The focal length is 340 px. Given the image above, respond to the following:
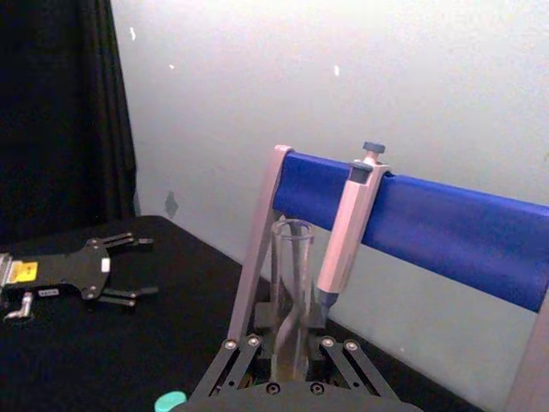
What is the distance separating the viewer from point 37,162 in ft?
2.773

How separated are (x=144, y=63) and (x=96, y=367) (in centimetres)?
67.8

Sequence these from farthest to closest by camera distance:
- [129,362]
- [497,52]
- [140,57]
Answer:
[140,57]
[129,362]
[497,52]

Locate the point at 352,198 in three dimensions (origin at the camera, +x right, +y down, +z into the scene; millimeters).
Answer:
(67, -6, 283)

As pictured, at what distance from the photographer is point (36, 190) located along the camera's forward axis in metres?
0.856

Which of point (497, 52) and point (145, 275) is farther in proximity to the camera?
point (145, 275)

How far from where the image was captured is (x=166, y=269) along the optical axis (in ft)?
2.114

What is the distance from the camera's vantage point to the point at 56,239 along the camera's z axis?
0.754 metres

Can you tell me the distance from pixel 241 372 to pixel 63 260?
0.344 meters

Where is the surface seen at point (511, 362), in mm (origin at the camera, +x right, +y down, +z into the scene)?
(252, 165, 353)

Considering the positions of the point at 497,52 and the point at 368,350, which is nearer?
the point at 497,52

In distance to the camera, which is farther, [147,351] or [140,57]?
[140,57]

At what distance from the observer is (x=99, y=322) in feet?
1.614

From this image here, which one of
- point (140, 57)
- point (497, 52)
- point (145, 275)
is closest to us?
point (497, 52)

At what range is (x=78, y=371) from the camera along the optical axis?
0.406 metres

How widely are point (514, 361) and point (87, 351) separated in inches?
19.77

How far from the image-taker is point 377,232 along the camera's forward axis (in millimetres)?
296

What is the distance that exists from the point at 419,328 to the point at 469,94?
27.9 cm

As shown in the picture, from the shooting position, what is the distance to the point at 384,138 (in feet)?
1.339

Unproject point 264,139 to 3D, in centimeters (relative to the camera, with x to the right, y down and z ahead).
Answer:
(-1.3, -11.1, 56.4)

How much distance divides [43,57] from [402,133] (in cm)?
86.8

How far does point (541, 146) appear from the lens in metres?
0.301

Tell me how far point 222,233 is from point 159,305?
218mm
